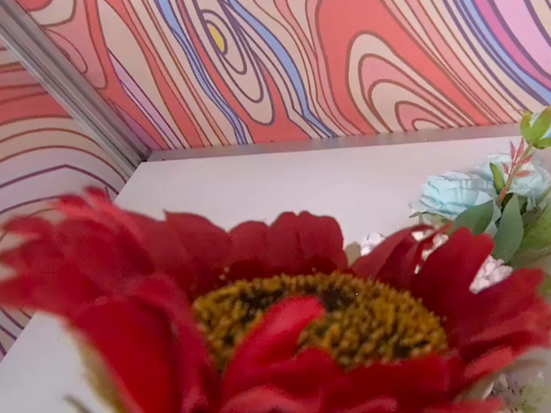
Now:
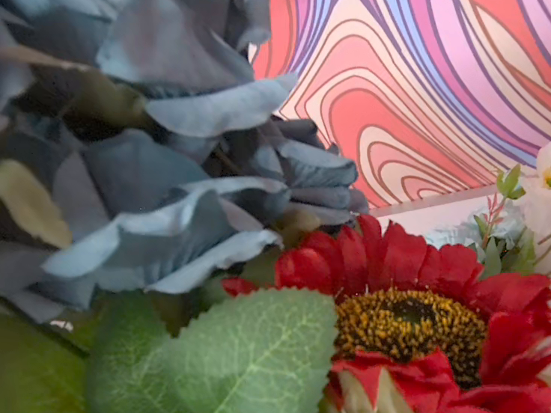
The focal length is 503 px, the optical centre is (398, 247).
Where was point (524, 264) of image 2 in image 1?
[545, 230]
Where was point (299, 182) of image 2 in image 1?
moved
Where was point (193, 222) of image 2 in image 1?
moved
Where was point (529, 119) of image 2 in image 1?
out of view
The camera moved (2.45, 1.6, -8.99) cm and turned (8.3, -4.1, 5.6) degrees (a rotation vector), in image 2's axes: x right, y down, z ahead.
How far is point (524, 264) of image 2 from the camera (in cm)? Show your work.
Same point in image 1: (545, 230)
Lens distortion: small
Corrected for the turn = (545, 230) rotated by (-8.3, 4.1, -5.6) degrees = (587, 287)
Disparity in x = 587 - 524 = 63 px
Pixels from centre = 587 - 398 = 189 px
Depth = (focal length * move right - pixels from centre * move ahead) / disparity = (503 * 2.45 - 189 * (-8.99)) / 63 = (1232.35 - (-1699.11)) / 63 = 2931.46 / 63 = 46.5 cm
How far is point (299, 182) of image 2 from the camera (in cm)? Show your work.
Same point in image 1: it moved, so can't triangulate
Depth ≈ 16.8 cm
